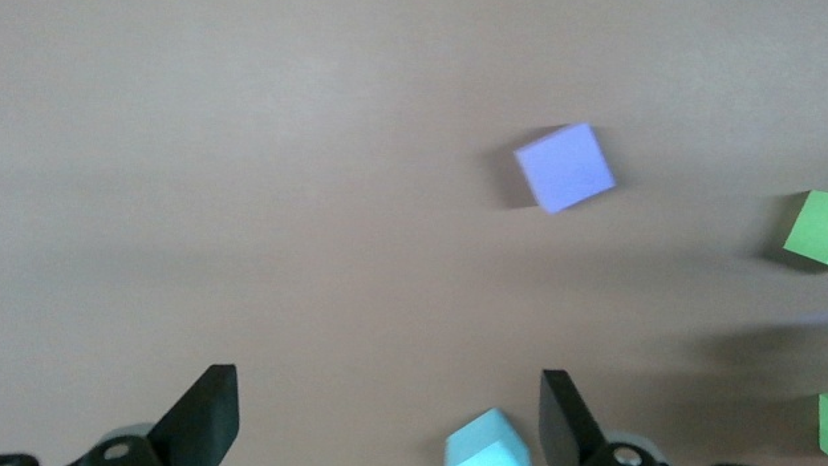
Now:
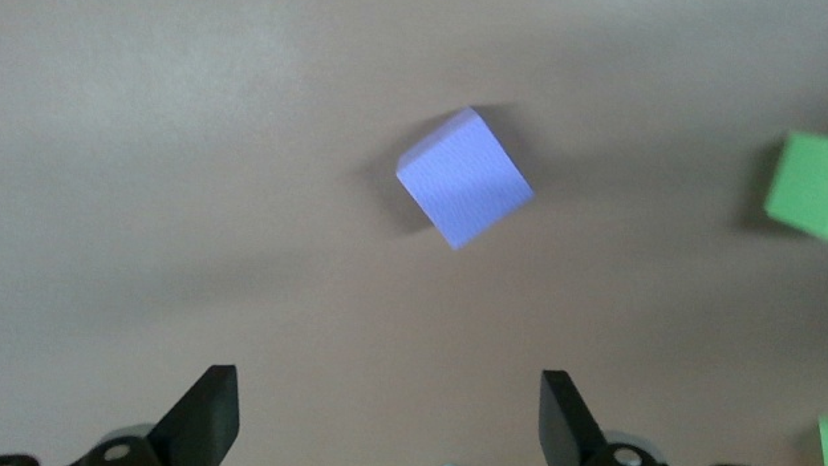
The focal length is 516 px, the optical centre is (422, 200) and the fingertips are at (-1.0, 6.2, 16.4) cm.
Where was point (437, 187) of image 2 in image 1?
[545, 168]
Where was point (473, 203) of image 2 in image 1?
[570, 184]
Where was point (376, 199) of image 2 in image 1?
[488, 178]
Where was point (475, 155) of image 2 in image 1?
[578, 150]
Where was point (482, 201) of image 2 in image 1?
[577, 183]
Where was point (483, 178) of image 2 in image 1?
[581, 167]
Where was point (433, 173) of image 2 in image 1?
[544, 158]
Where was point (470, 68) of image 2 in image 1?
[579, 96]
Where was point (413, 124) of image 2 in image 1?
[528, 128]
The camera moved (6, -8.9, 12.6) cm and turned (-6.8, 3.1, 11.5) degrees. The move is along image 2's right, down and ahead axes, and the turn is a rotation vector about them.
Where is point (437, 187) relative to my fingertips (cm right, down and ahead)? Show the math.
Same point in image 1: (545, 168)
Lens distortion: small
With the camera's turn undone = (545, 168) rotated by (6.8, -3.1, -11.5) degrees = (503, 85)
Shift in y = 85 − 187 = -102 px
Pixels from centre = 85 − 200 = -115 px
Depth = (focal length × move down − pixels from centre × move ahead) / shift = (516 × (-8.9) − (-115) × 12.6) / (-102) = (-4592.4 − (-1449)) / (-102) = -3143.4 / (-102) = 30.8 cm
Right of the camera = (x − centre x) × depth / focal length = (437 − 422) × 30.8 / 516 = 0.9 cm
Down from the camera = (y − centre y) × depth / focal length = (187 − 200) × 30.8 / 516 = -0.8 cm
Offset = (right, down, depth) − fingertips = (0.9, -0.8, 30.8) − (-1.0, 6.2, 16.4) = (1.9, -7.0, 14.4) cm
Would closing now pinch that exact spot? no
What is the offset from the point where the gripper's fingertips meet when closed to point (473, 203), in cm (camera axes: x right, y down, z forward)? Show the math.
Same point in image 1: (570, 184)
Lens distortion: small
With the camera's turn undone = (570, 184) rotated by (6.8, -3.1, -11.5) degrees = (530, 97)
Shift in y = 97 − 203 = -106 px
Pixels from centre = 97 − 200 = -103 px
Depth = (focal length × move down − pixels from centre × move ahead) / shift = (516 × (-8.9) − (-103) × 12.6) / (-106) = (-4592.4 − (-1297.8)) / (-106) = -3294.6 / (-106) = 31.1 cm
Right of the camera = (x − centre x) × depth / focal length = (473 − 422) × 31.1 / 516 = 3.1 cm
Down from the camera = (y − centre y) × depth / focal length = (203 − 200) × 31.1 / 516 = 0.2 cm
Offset = (right, down, depth) − fingertips = (3.1, 0.2, 31.1) − (-1.0, 6.2, 16.4) = (4.1, -6.0, 14.7) cm
Would closing now pinch that exact spot? no
